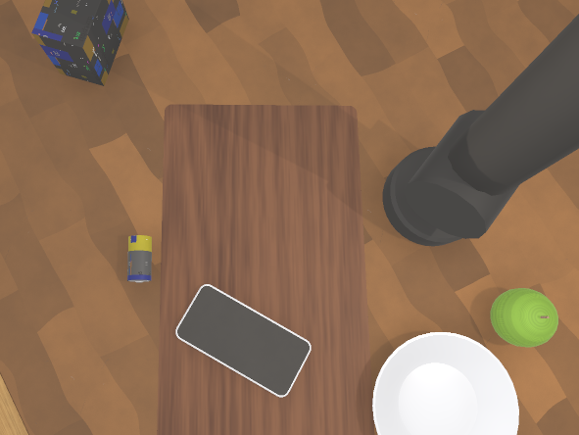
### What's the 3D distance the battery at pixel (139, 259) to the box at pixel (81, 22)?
about 26.0 cm

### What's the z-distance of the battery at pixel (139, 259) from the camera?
about 47.7 cm

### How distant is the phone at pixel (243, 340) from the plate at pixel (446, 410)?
about 23.9 cm

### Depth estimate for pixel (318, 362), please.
about 50.2 cm

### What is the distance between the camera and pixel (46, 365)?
about 46.3 cm

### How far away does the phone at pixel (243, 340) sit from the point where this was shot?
about 48.8 cm

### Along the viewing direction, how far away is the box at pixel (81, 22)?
about 47.0 cm

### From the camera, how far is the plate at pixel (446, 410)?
about 50.4 cm

